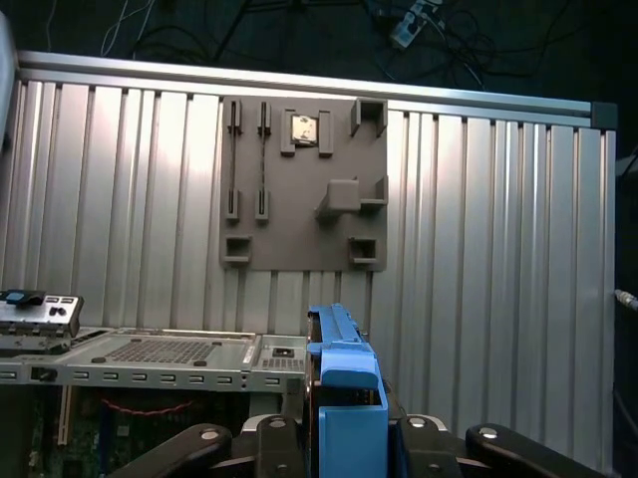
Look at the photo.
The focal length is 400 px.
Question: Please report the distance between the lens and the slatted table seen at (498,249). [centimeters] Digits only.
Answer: 51.9

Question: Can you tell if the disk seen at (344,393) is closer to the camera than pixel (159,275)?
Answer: yep

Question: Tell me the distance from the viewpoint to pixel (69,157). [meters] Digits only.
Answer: 0.479

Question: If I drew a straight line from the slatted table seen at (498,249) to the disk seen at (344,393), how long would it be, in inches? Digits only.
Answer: 18.3

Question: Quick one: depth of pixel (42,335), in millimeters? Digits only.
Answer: 346

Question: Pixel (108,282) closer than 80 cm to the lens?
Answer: yep

